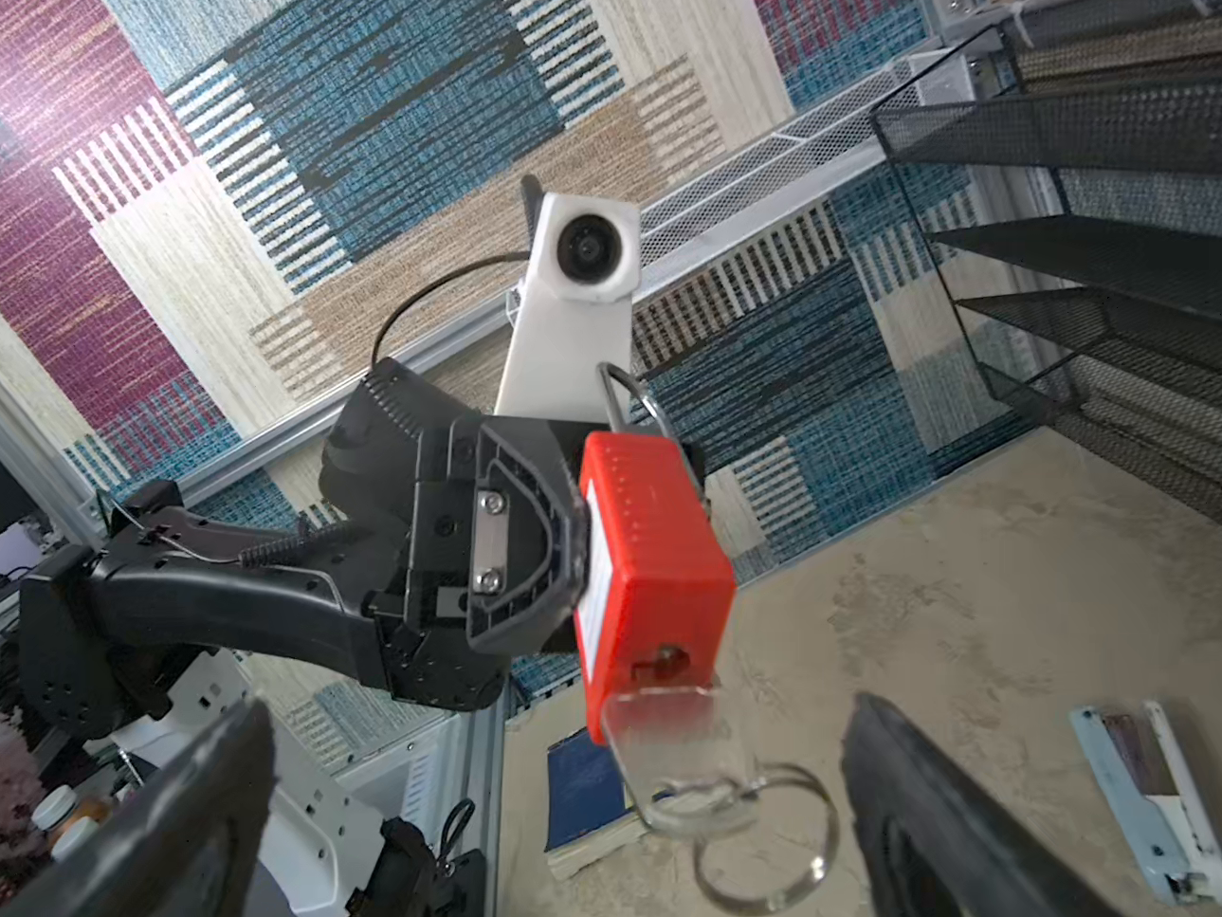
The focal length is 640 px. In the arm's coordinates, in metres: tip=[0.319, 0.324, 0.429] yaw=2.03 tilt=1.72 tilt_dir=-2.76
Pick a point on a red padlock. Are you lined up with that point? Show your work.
Red padlock: at (657, 599)
Where the gripper would land if lowered straight down: below the image
Offset right in the image ≈ 0.020 m
Offset up in the image ≈ 0.015 m
Image right, in the arm's axes = (cos(yaw), sin(yaw)) = (cos(2.03), sin(2.03)) = (-0.443, 0.896)
Image up, in the arm's axes = (-sin(yaw), cos(yaw)) = (-0.896, -0.443)
Move = offset right × image right + offset up × image up = 0.020 × (-0.443, 0.896) + 0.015 × (-0.896, -0.443) = (-0.022, 0.011) m
Goal = tip + move = (0.319, 0.324) + (-0.022, 0.011) = (0.297, 0.335) m
Distance to move = √((-0.022)² + 0.011²) = 0.025 m
Lined up (within 0.02 m)? 0.025 ≥ 0.02, so no
